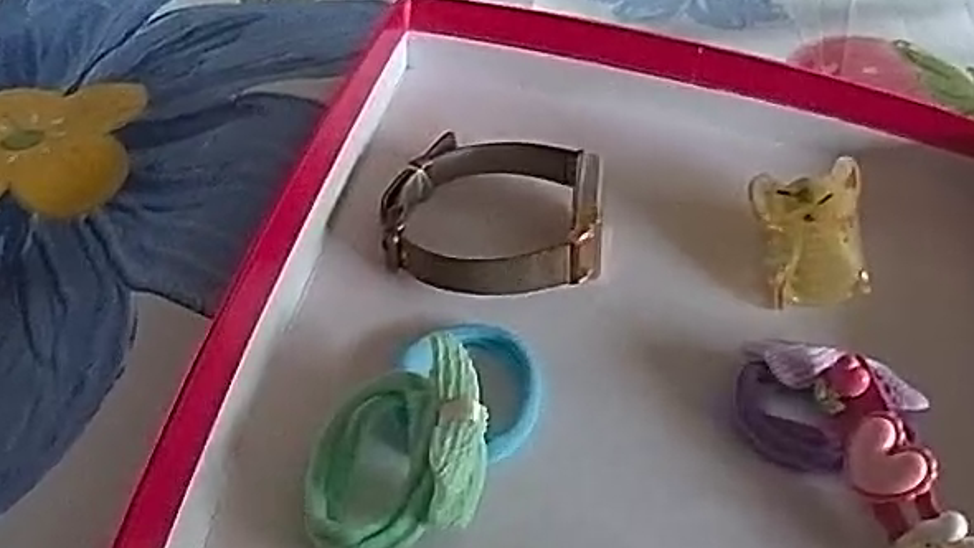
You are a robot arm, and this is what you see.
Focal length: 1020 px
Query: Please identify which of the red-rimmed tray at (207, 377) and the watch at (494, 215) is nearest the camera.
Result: red-rimmed tray
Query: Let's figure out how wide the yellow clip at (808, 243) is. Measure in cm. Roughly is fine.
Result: 3
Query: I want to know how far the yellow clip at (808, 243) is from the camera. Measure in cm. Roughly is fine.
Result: 27
